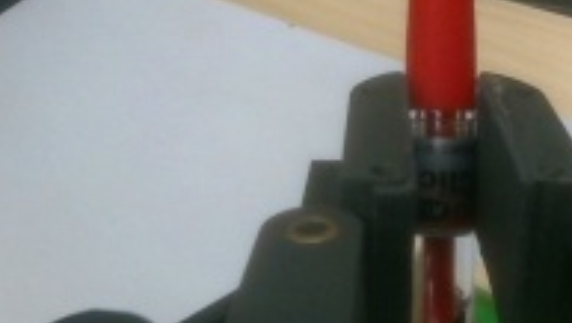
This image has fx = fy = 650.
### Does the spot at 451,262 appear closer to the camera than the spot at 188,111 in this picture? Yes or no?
Yes

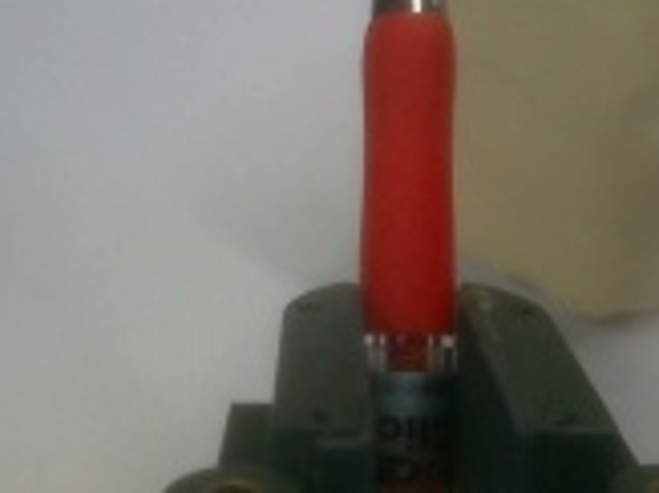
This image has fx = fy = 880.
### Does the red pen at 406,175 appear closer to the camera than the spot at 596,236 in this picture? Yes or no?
Yes

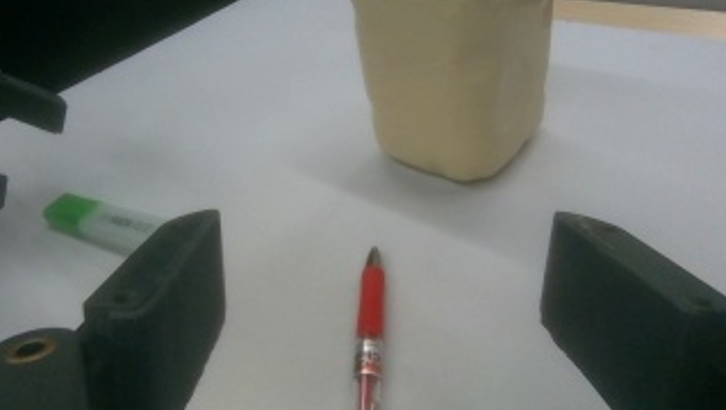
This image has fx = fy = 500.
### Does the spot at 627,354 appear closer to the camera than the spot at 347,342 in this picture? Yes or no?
Yes

